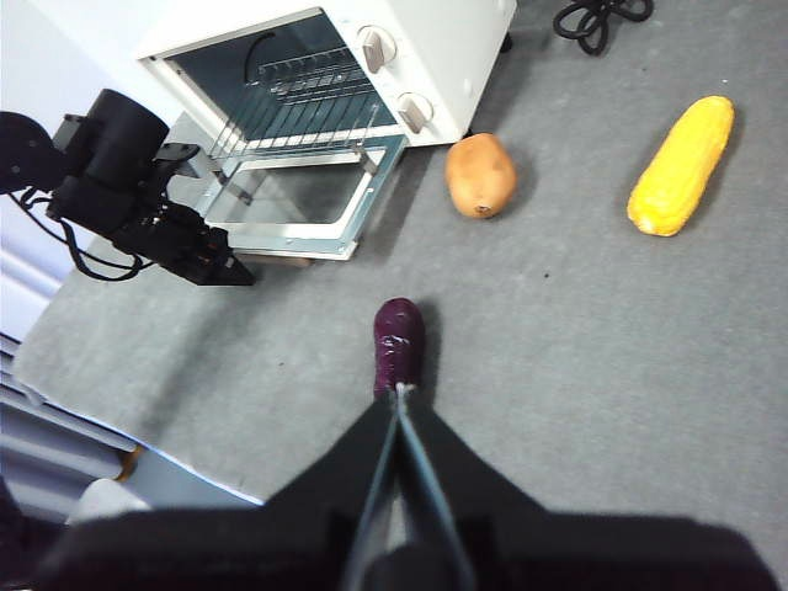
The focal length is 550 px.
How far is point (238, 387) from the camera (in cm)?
57.8
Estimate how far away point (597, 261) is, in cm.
45.5
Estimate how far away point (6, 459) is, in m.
1.449
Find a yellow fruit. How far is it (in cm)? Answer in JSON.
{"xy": [666, 196], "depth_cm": 41.1}
